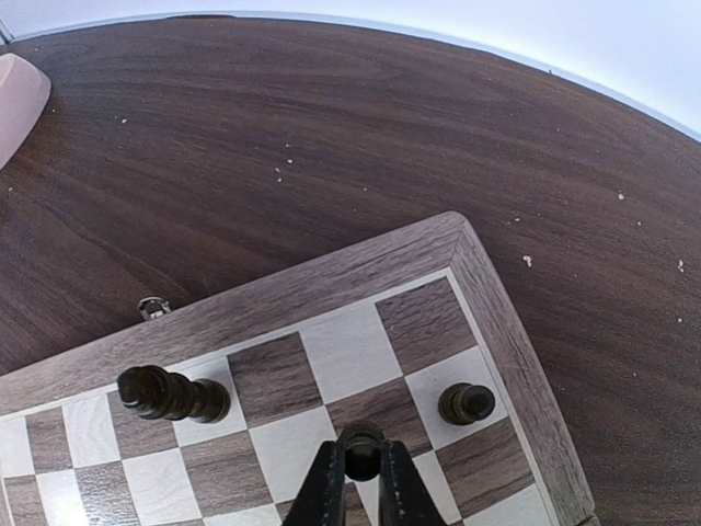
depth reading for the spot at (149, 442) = 121 millimetres
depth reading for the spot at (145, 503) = 111 millimetres
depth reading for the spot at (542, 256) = 173 millimetres
